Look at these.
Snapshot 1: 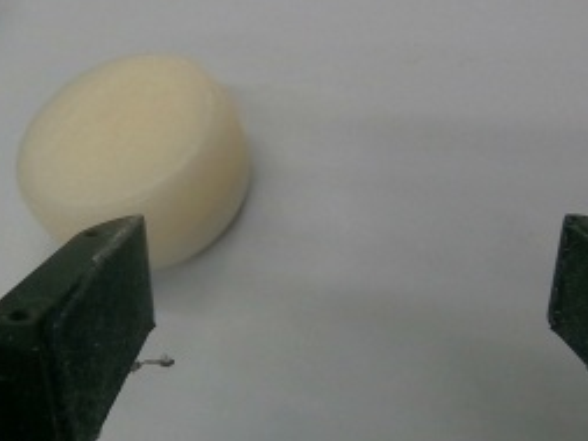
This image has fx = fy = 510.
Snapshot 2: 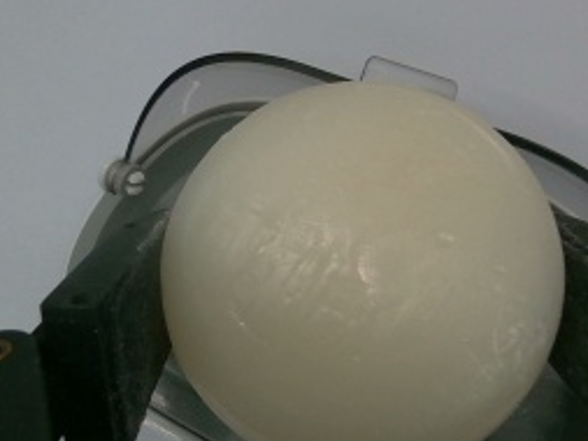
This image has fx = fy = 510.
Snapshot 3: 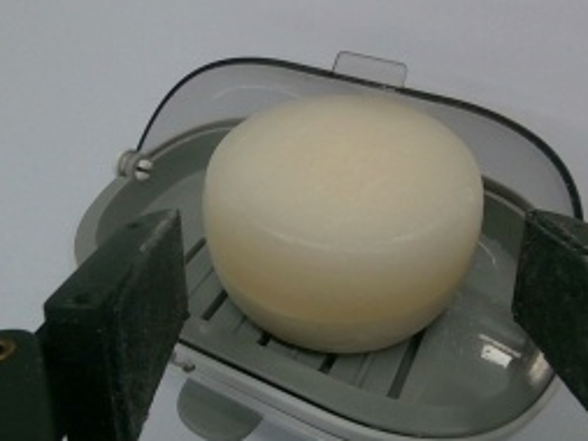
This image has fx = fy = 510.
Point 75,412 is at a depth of 6.9 cm.
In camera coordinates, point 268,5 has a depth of 22.4 cm.
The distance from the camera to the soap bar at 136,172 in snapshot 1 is 13.5 cm.
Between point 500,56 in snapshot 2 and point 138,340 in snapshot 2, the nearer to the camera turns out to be point 138,340 in snapshot 2.
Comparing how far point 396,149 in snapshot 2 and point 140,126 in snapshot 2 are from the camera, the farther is point 140,126 in snapshot 2.
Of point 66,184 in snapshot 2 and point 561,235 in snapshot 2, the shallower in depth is point 561,235 in snapshot 2.
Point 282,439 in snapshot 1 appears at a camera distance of 12.8 cm.
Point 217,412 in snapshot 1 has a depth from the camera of 13.5 cm.
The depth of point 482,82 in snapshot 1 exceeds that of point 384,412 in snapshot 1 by 4.3 cm.
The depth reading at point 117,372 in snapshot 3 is 6.9 cm.
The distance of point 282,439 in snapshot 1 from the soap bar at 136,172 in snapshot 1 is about 7.9 cm.
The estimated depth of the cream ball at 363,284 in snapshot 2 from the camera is 7.2 cm.
